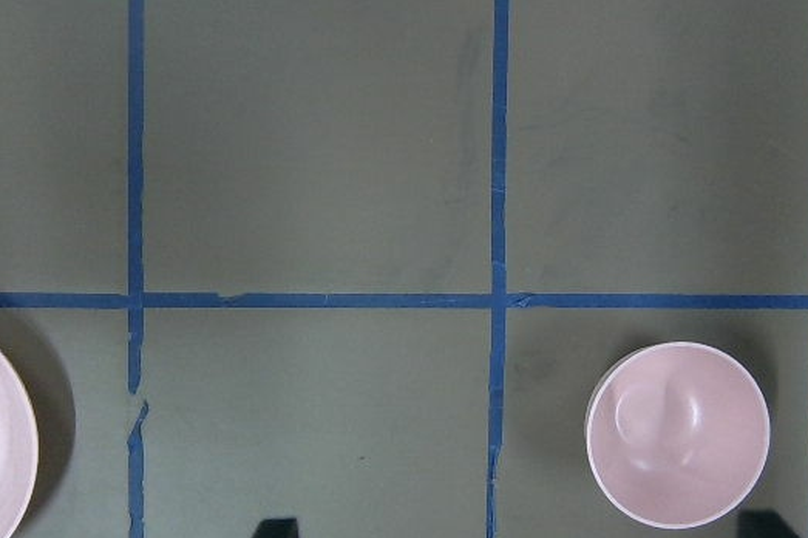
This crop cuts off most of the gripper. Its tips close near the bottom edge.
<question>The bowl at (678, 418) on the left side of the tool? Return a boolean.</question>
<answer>False</answer>
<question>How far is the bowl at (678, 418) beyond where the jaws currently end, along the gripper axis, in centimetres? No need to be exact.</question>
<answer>34 cm</answer>
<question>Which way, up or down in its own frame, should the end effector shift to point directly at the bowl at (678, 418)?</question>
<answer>Down</answer>
